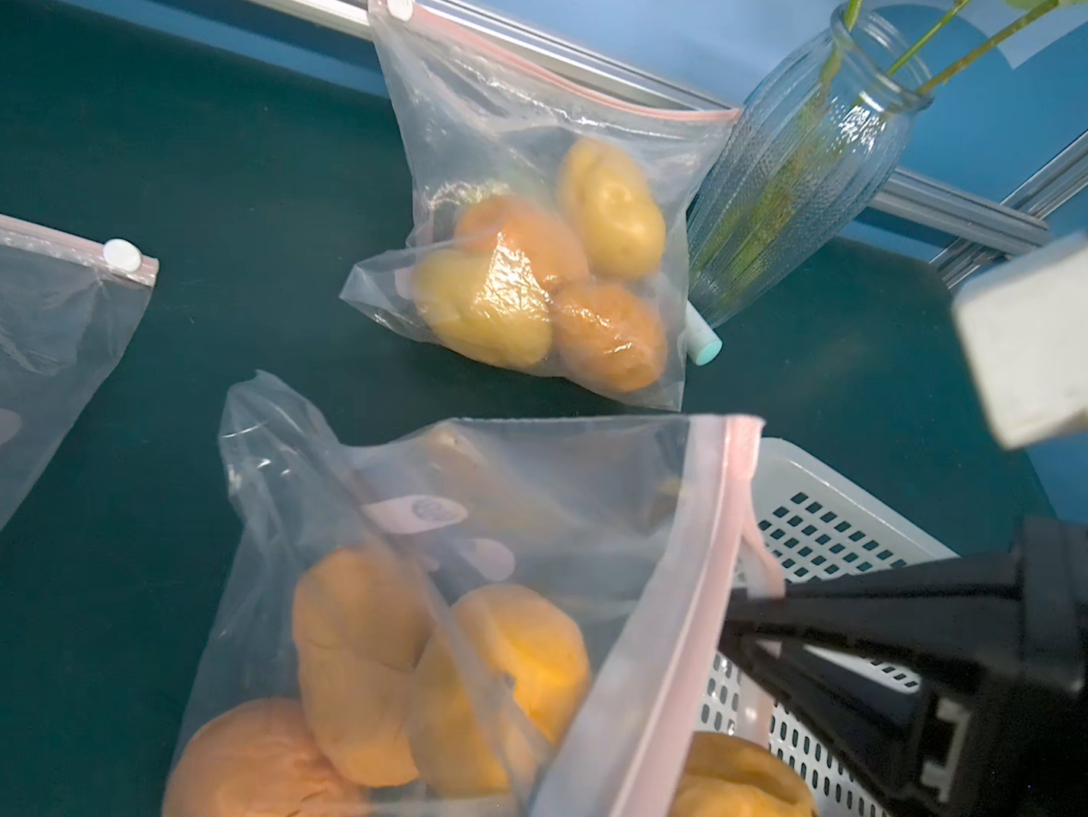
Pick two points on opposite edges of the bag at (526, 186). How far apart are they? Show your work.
Real size ≈ 17.3 cm
Edges: (478, 360), (558, 76)
Apparent size = sqrt((558 - 478)^2 + (360 - 76)^2) = 295 px
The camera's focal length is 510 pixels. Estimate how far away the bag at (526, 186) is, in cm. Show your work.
Depth = focal length * real size / apparent size = 510 * 17.3 / 295 = 29.9 cm
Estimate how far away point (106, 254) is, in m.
0.26
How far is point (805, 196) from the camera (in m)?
0.33
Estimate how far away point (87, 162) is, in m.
0.28
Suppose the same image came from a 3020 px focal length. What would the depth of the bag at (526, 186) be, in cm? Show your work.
Depth = focal length * real size / apparent size = 3020 * 17.3 / 295 = 177.1 cm
